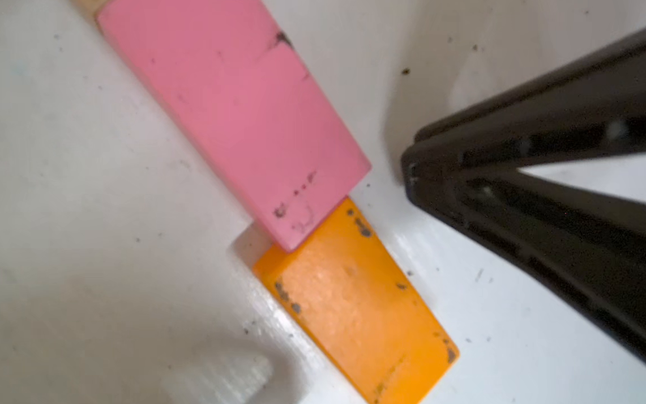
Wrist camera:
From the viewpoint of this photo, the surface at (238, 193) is 8.3 centimetres away.
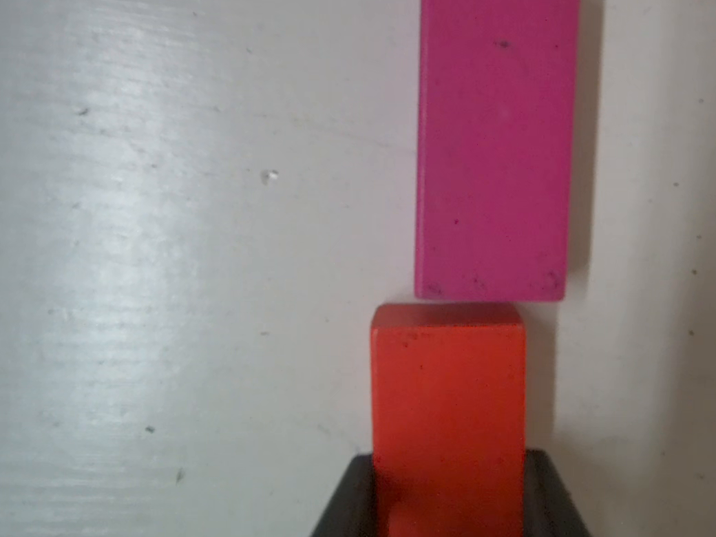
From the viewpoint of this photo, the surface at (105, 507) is 11.8 centimetres away.
